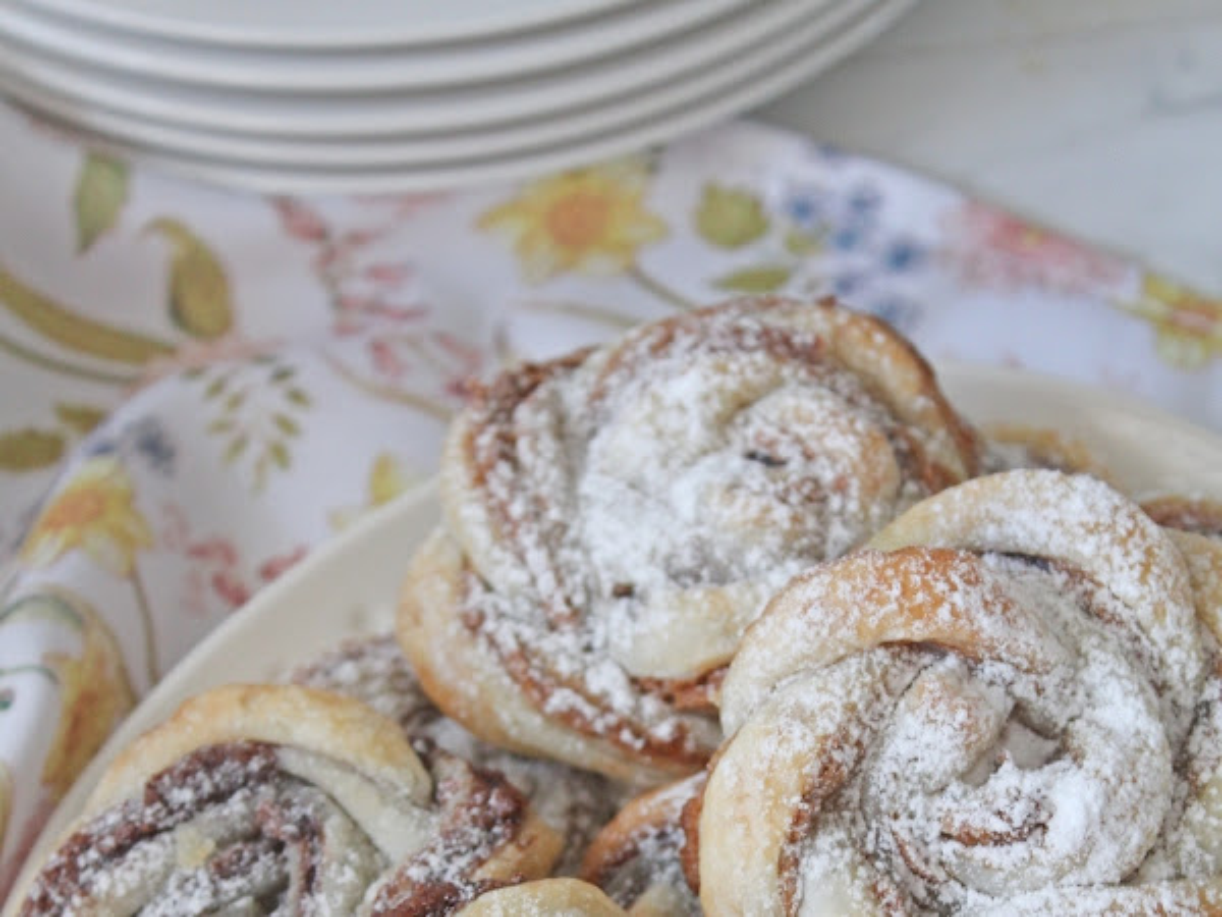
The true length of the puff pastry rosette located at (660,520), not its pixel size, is 90 mm.
